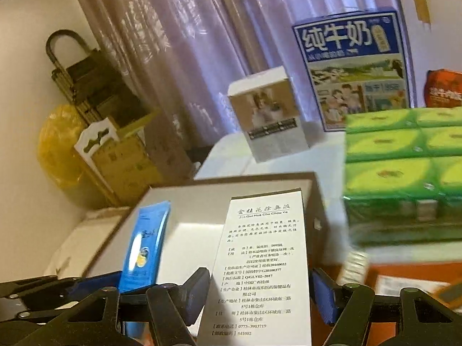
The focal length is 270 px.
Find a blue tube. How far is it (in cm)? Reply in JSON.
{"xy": [146, 244], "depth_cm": 21.7}
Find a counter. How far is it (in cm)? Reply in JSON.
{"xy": [225, 155], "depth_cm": 73.7}
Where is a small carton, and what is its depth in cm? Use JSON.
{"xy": [265, 269], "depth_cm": 13.3}
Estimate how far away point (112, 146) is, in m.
1.158
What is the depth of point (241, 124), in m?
0.576
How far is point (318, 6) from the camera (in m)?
1.061
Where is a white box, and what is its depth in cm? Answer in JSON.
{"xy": [268, 119], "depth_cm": 56.6}
